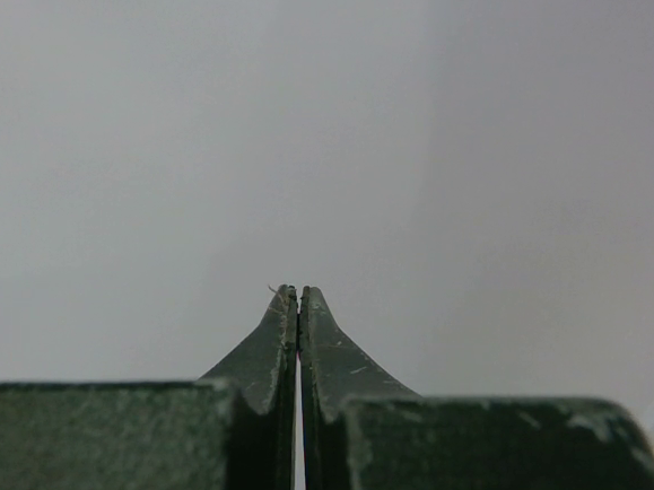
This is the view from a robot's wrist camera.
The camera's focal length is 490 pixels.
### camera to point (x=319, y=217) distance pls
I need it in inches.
20.0 in

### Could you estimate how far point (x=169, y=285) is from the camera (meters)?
0.491 m

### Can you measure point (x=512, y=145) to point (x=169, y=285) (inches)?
15.4 in

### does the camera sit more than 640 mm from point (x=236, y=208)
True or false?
false

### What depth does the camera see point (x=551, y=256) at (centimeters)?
55.8 cm

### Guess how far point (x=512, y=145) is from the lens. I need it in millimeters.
532 mm

